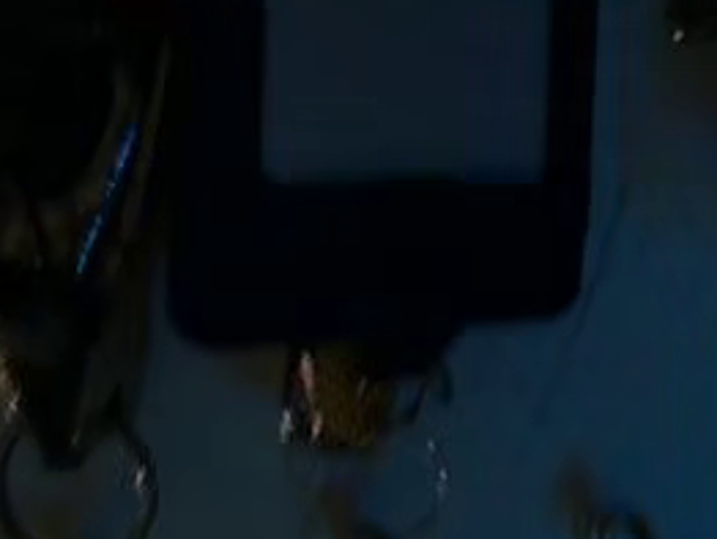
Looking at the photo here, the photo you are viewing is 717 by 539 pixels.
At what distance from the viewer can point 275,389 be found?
17.6cm

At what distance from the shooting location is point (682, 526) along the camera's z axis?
0.685ft

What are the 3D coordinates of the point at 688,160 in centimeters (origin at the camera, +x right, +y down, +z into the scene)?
(6.1, -2.0, 20.3)

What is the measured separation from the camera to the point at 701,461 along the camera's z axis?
0.210 meters

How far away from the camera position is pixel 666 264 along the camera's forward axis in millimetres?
203

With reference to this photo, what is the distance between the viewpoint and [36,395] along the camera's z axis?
148 mm

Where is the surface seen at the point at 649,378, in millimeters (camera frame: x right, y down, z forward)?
(53, 20, 204)

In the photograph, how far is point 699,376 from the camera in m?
0.208

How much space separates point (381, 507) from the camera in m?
0.185

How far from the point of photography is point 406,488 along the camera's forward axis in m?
0.187

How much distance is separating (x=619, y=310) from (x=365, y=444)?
0.177ft

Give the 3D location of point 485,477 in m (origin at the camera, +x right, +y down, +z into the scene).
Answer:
(0.022, 0.035, 0.193)

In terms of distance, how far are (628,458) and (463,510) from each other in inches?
1.33

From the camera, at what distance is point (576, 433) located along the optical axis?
7.84 inches
